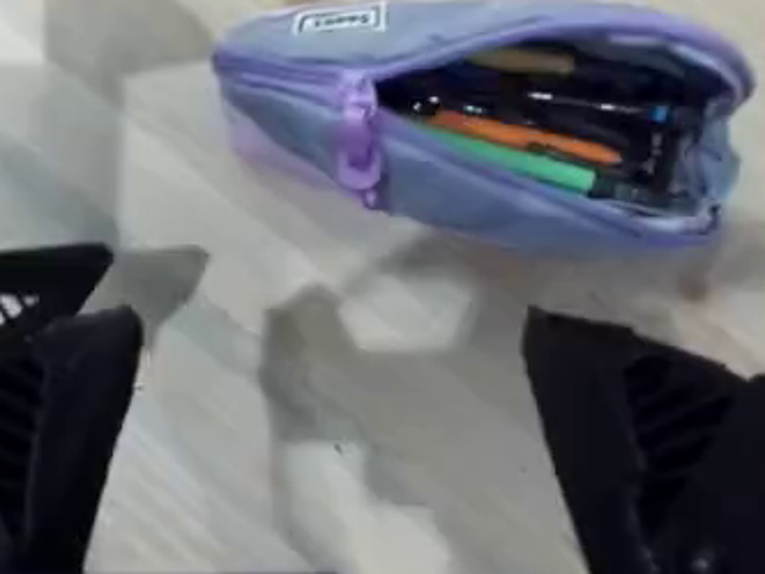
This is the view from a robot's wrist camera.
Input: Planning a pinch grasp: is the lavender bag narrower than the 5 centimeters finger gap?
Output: No.
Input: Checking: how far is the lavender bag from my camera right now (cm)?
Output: Close to 29.4 centimeters.
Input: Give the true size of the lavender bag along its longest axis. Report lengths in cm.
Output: close to 18.9 centimeters
